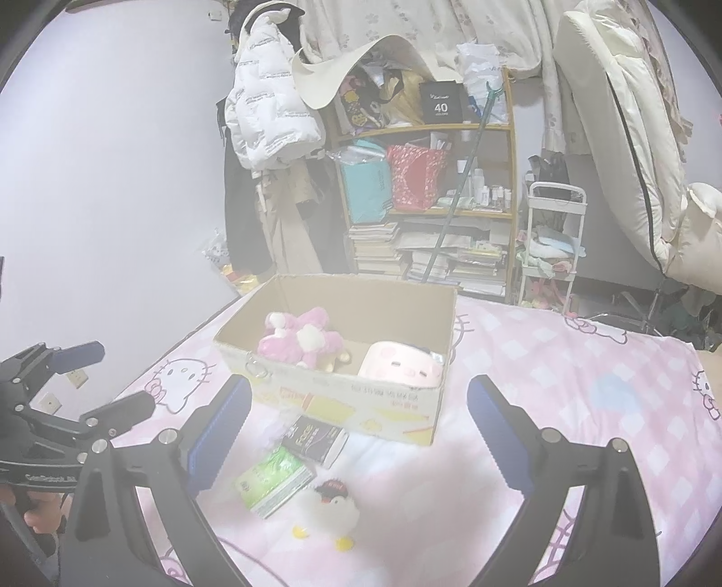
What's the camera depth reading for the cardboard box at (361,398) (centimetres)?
Approximately 23.5 centimeters.
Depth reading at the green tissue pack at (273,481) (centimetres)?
Approximately 21.3 centimeters.
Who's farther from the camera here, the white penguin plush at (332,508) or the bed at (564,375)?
The bed.
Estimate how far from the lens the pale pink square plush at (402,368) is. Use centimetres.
Approximately 23.5 centimeters.
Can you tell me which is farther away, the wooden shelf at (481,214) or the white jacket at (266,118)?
The wooden shelf.
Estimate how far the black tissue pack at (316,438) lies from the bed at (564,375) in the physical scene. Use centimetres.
Approximately 32.1 centimeters.
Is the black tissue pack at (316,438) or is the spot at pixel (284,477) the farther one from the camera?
The black tissue pack at (316,438).
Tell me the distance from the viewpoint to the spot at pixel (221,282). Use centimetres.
Approximately 128.7 centimeters.
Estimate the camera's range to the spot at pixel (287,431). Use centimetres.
Approximately 27.9 centimeters.
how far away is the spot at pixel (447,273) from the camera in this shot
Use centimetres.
Approximately 112.1 centimeters.
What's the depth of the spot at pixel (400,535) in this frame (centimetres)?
Approximately 18.3 centimeters.
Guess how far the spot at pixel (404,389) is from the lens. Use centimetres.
Approximately 20.9 centimeters.
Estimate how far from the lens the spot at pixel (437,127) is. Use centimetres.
Approximately 80.8 centimeters.
